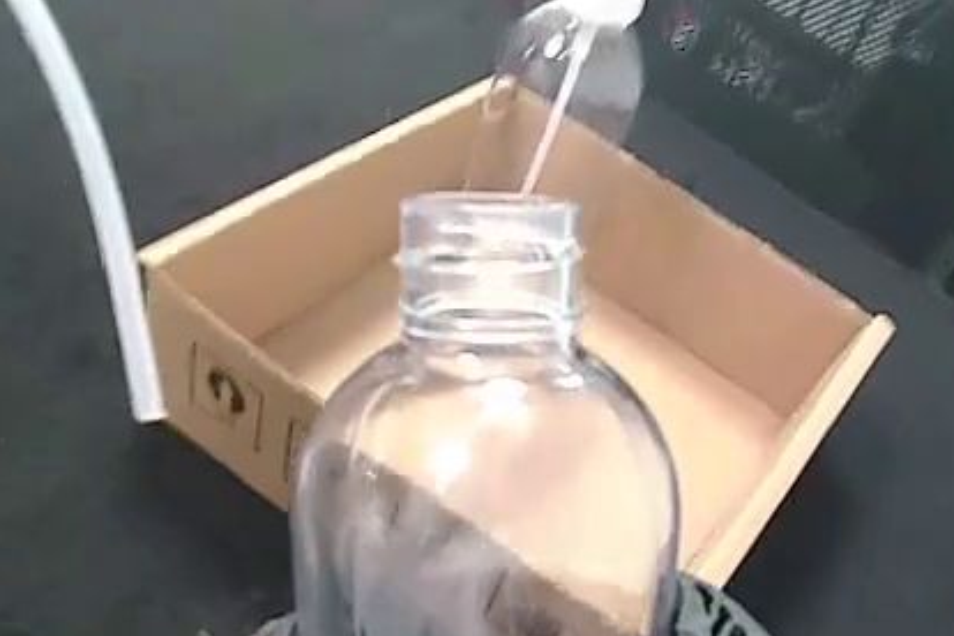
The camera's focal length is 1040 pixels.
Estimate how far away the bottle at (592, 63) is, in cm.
29.1
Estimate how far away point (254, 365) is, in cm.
23.5
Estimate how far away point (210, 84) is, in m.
0.358
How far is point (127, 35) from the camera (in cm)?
36.1
